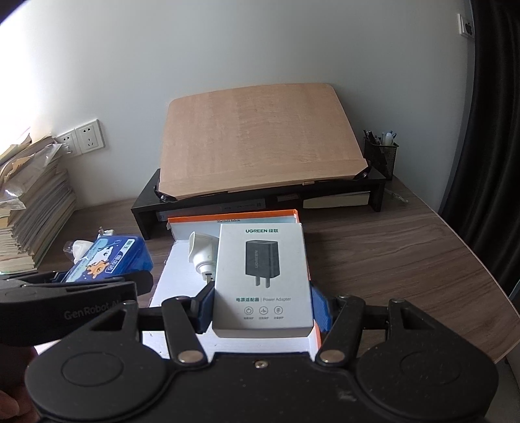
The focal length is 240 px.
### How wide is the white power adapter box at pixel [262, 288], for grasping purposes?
It measures about 0.050 meters.

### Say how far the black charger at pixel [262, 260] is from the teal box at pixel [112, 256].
I get 0.120 meters.

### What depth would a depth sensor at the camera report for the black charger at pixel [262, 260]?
Estimated at 0.137 meters.

